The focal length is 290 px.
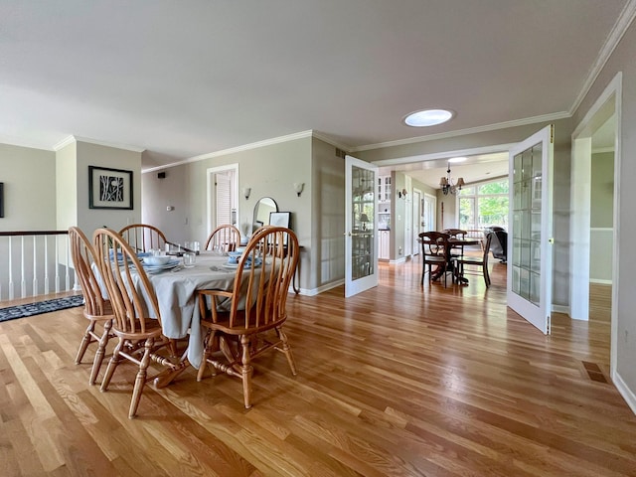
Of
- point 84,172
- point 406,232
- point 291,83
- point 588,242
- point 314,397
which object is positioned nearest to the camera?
point 314,397

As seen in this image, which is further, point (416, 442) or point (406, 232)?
point (406, 232)

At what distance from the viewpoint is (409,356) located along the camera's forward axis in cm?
223

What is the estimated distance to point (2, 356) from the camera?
2.17 m

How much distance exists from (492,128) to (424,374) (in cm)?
323

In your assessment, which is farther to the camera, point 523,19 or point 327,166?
point 327,166

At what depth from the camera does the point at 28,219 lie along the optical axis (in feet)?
15.2

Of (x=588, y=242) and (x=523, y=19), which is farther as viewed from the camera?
(x=588, y=242)

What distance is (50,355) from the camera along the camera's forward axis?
86.5 inches

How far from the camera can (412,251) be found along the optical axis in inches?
339

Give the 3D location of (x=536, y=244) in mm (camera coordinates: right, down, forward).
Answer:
(2281, 68, 3018)

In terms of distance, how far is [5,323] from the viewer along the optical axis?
9.43ft

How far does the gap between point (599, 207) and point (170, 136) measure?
6.98 metres

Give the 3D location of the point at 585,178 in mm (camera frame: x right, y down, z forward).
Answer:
(2852, -640, 3072)

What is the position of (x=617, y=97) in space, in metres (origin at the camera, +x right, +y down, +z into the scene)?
(1.94, -0.91, 1.87)

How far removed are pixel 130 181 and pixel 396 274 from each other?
501cm

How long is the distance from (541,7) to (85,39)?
2.87 metres

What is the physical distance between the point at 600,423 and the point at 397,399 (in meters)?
1.00

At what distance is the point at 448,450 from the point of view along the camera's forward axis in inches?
51.3

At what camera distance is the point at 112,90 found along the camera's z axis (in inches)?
107

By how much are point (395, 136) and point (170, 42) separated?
9.89 ft

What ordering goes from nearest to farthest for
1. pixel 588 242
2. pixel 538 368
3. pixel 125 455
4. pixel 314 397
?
pixel 125 455 < pixel 314 397 < pixel 538 368 < pixel 588 242

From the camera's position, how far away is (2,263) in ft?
14.8
